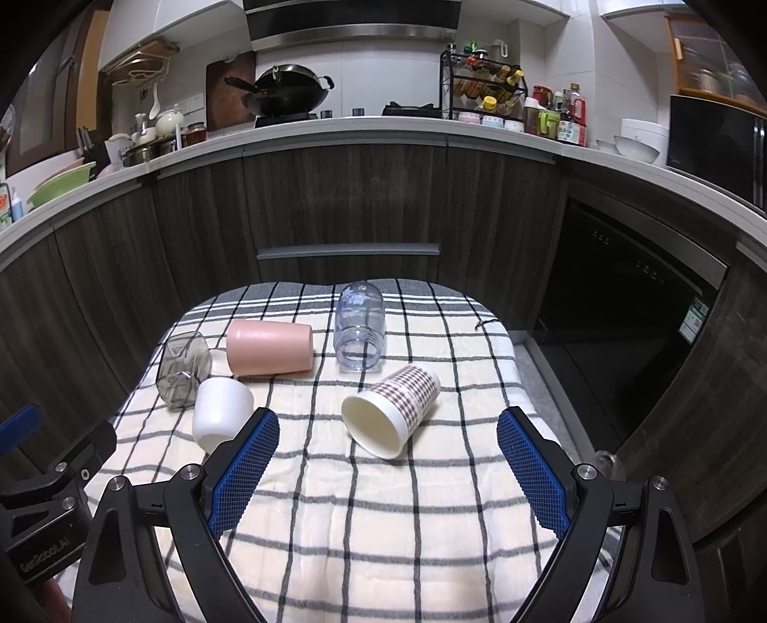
Q: Printed on a clear overhead transparency and flipped over, which side of the paper cup at (384, 414) would the white cup at (225, 401) show up on, left or right?
A: right
Q: Suppose a straight sweep across the picture passes the paper cup at (384, 414) and then the pink cup at (259, 347). Does it end on the left or right side?
A: left
